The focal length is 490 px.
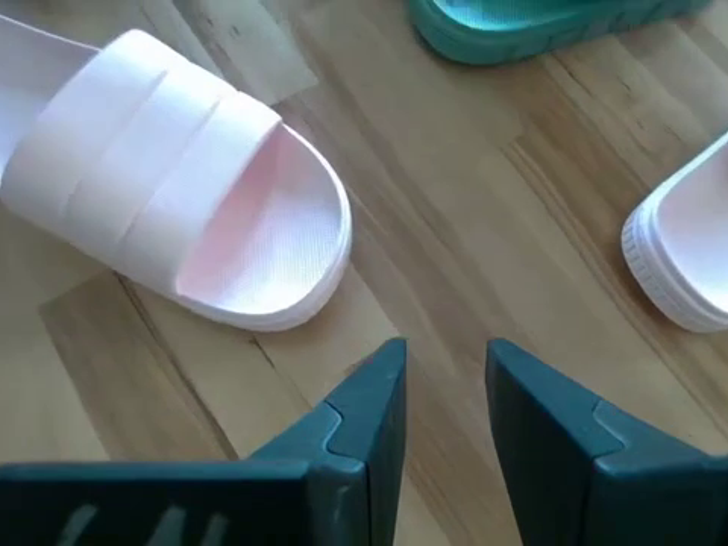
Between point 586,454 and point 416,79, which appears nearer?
point 586,454

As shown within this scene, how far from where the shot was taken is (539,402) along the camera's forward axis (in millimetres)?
72

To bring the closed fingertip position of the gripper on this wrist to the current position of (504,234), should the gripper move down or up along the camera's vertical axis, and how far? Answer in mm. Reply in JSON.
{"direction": "up", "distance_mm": 39}

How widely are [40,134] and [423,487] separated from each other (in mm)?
204

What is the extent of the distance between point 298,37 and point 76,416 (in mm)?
230

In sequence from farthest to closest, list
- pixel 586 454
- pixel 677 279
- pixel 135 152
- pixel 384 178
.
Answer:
1. pixel 384 178
2. pixel 677 279
3. pixel 135 152
4. pixel 586 454

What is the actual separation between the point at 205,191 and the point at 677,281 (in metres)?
0.208

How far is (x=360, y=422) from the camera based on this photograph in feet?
0.222

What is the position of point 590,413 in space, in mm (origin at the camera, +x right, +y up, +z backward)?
(33, -20, -68)

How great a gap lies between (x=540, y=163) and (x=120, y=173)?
0.206m

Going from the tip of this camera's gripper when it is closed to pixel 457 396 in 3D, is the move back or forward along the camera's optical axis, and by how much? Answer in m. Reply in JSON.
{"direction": "forward", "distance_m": 0.117}

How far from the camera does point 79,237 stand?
7.77 inches

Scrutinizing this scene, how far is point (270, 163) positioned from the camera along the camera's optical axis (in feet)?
0.741

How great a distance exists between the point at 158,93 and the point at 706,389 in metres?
0.278

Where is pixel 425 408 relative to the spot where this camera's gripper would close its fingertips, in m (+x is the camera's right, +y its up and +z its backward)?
(0.008, -0.043, -0.115)

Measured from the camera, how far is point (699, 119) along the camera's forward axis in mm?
280

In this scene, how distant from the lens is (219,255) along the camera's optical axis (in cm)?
21.4

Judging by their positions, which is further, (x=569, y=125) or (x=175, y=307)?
(x=569, y=125)

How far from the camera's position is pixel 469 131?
274mm

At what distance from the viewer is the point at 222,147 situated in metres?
0.195

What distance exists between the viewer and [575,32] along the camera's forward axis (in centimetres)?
28.5

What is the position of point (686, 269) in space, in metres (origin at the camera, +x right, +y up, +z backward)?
(0.150, 0.002, -0.215)

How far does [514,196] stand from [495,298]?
60 millimetres

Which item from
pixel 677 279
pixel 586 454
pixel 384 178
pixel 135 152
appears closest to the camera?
pixel 586 454

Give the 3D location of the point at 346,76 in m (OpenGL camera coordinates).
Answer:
(-0.009, 0.113, -0.286)

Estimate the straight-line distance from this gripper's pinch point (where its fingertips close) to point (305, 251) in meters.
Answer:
0.125
